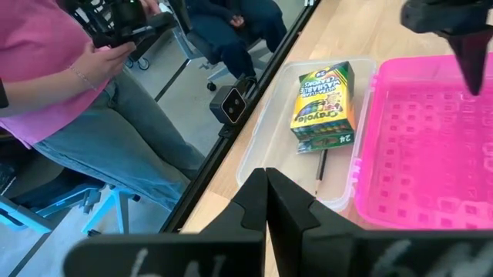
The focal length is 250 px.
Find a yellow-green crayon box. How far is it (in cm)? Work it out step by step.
Position in the image: (323, 97)
Opposite edges: (294, 106), (352, 106)
Apparent size = 352 - 294 = 58 px
True size ≈ 7.0 cm
Depth = focal length · true size / apparent size = 250 · 7.0 / 58 = 30.2 cm
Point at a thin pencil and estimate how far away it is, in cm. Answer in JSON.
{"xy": [321, 162], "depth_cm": 30.2}
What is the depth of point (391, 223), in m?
0.237
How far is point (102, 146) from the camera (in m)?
0.751
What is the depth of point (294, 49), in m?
0.469
